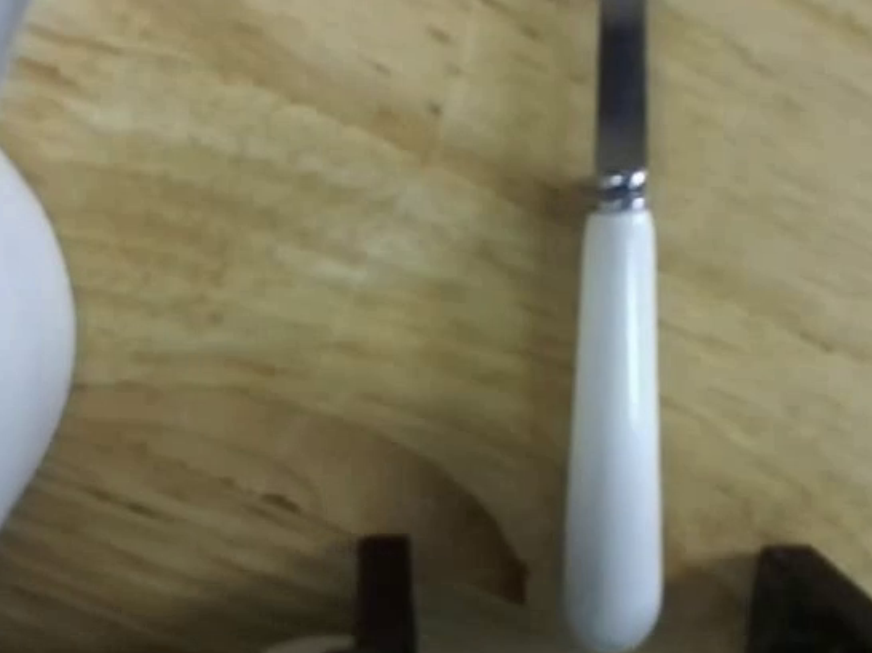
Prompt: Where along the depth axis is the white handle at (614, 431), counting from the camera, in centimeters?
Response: Roughly 15.5 cm from the viewpoint.

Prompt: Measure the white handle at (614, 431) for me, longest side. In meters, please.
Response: My estimate is 0.061 m.

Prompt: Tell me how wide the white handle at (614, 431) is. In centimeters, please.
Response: 1.1 cm or so.

